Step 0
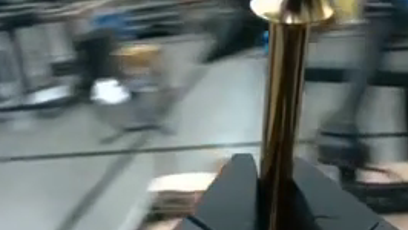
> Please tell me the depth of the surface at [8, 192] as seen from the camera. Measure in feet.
about 10 ft
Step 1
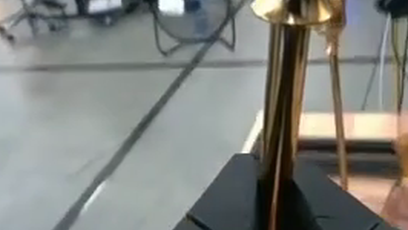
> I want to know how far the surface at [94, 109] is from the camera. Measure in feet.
about 11 ft
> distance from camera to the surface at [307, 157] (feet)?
about 3 ft
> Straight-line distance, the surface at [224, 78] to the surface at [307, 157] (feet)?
about 8 ft
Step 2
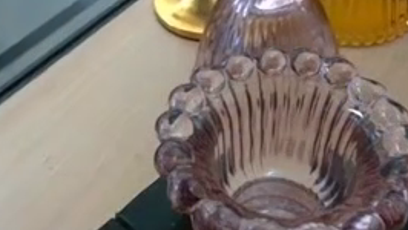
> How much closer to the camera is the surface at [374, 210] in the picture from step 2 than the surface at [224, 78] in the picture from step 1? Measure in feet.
11 ft
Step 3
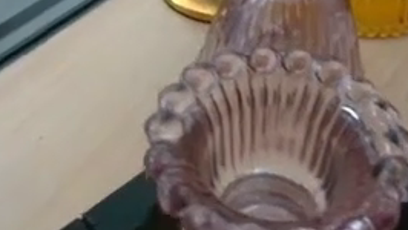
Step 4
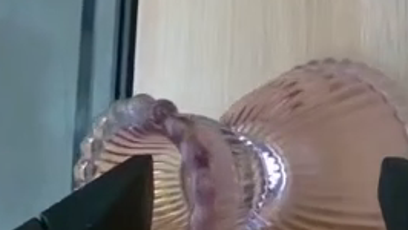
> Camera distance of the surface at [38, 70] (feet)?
about 7 ft
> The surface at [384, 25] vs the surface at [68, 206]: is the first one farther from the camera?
yes
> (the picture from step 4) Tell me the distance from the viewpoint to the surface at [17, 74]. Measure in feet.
about 7 ft
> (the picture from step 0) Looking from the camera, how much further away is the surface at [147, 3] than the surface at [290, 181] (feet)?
about 14 ft
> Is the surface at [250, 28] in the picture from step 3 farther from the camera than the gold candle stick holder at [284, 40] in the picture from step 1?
yes
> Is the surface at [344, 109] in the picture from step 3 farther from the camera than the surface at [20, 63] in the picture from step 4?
no
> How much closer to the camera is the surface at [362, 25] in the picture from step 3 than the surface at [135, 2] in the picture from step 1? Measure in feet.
14 ft
